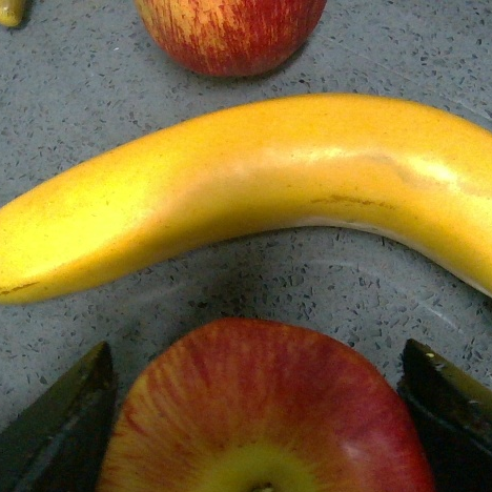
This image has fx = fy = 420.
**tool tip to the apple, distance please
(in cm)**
3.1

